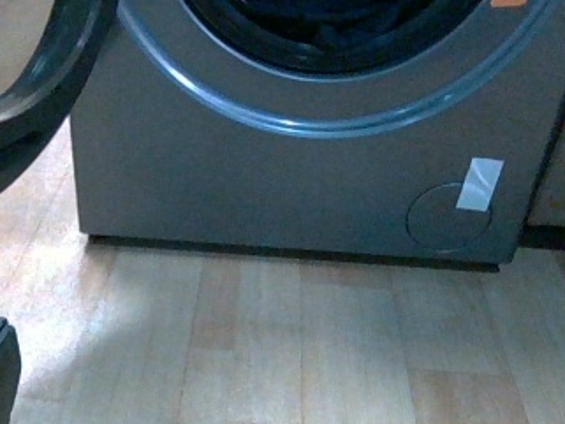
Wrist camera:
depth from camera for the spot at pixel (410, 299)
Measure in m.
0.979 m
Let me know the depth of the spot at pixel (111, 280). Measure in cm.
94.6 cm
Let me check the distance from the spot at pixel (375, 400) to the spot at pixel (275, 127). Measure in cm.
34.8 cm
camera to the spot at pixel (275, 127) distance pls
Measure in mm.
878 mm
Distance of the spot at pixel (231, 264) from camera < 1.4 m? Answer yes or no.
yes
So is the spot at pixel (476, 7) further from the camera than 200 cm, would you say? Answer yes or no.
no
